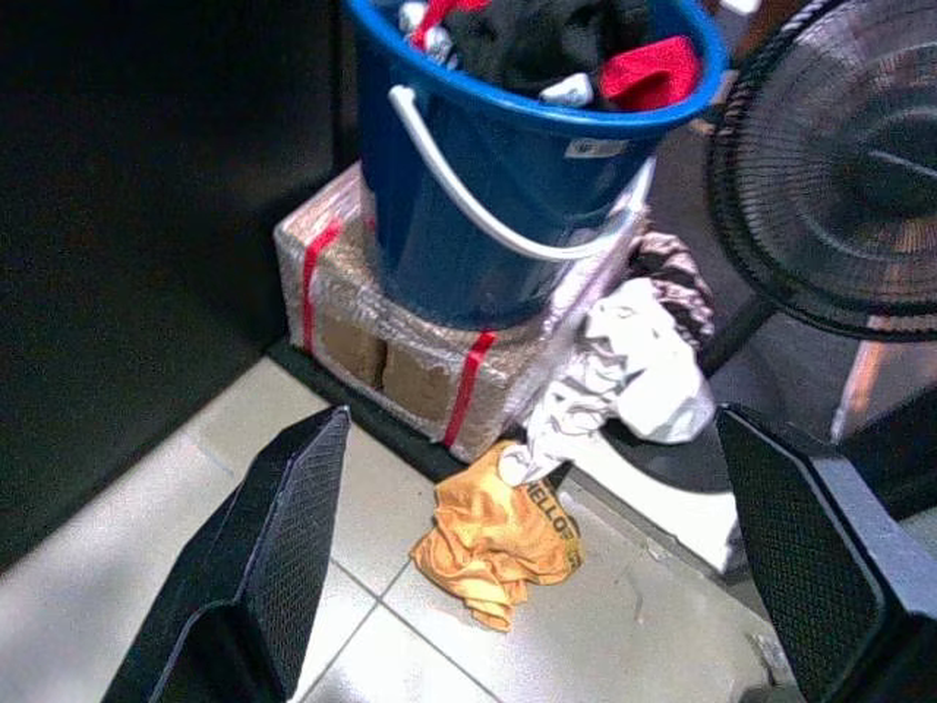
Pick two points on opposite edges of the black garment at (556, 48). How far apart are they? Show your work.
Physical size ≈ 14.7 cm
Opposite edges: (456, 48), (634, 48)
Size in pixels = 634 − 456 = 178 px
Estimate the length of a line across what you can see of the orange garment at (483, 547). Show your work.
Physical size ≈ 18.8 cm
Opposite edges: (441, 587), (549, 488)
Size in pixels = √((549 − 441)² + (587 − 488)²) = 147 px
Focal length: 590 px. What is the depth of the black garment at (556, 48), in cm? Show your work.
Distance from the camera = focal length × physical size ÷ size in pixels = 590 × 14.7 ÷ 178 = 48.7 cm
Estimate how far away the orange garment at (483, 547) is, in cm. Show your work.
Distance from the camera = focal length × physical size ÷ size in pixels = 590 × 18.8 ÷ 147 = 75.5 cm
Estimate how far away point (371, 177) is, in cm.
54.0
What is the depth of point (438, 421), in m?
0.74
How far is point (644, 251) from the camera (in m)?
0.92
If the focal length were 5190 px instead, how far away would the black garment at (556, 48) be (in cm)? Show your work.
Distance from the camera = focal length × physical size ÷ size in pixels = 5190 × 14.7 ÷ 178 = 428.6 cm
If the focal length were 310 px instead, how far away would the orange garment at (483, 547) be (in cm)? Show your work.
Distance from the camera = focal length × physical size ÷ size in pixels = 310 × 18.8 ÷ 147 = 39.6 cm
